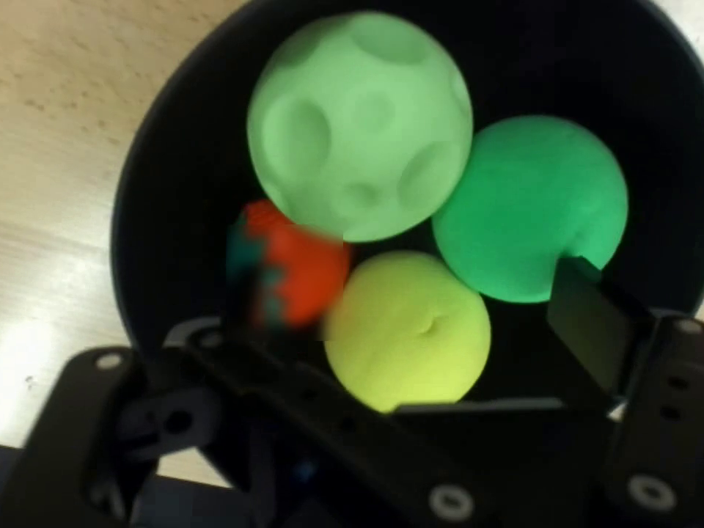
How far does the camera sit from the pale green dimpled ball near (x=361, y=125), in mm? Approximately 139 millimetres.
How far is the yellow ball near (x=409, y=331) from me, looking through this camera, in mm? The depth is 180 millimetres.
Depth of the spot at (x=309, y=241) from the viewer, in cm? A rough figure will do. Looks like 17 centimetres.
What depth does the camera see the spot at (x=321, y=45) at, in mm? It's about 139 millimetres away.
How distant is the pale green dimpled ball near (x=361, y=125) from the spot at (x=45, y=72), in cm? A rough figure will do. Straight line: 12 centimetres.
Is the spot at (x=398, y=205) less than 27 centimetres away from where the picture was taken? Yes
